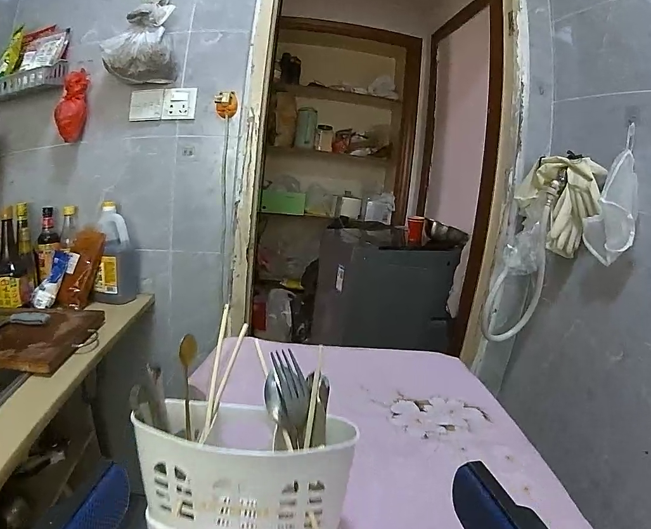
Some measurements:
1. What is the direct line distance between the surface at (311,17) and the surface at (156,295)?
Just about 73.5 inches.
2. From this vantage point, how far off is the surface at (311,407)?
It's roughly 12.1 inches from the lens.
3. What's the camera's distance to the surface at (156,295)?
37.8 inches, roughly.
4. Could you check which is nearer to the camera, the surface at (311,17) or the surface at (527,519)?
The surface at (527,519), by the look of it.
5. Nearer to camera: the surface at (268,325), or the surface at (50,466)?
The closer one is the surface at (50,466).
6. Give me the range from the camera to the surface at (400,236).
Around 64.5 inches.
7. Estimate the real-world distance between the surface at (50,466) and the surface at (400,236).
The distance is about 58.9 inches.
